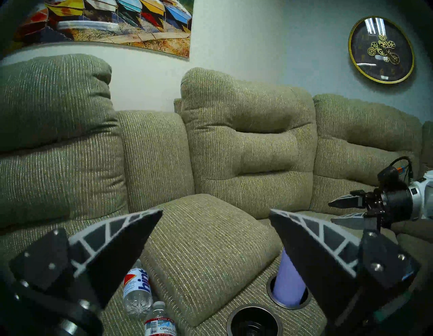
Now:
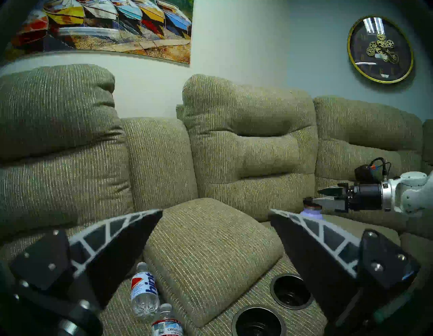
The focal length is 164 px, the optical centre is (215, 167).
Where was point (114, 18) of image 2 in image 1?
[113, 9]
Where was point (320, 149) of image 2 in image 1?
[319, 147]
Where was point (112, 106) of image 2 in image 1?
[108, 97]
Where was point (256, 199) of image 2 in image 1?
[254, 196]
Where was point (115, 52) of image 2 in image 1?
[113, 43]
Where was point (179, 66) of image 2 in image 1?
[178, 59]
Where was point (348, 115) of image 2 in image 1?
[348, 114]
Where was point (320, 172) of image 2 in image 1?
[318, 170]
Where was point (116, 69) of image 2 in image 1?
[113, 61]
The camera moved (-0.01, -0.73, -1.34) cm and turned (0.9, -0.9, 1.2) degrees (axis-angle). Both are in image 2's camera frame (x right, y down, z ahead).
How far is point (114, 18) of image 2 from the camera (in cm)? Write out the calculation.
In image 1: (113, 9)
Lens distortion: too large to triangulate
Estimated depth ≈ 61.8 cm
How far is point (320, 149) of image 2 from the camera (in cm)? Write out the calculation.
In image 1: (319, 147)
Lens distortion: too large to triangulate
Estimated depth ≈ 85.8 cm
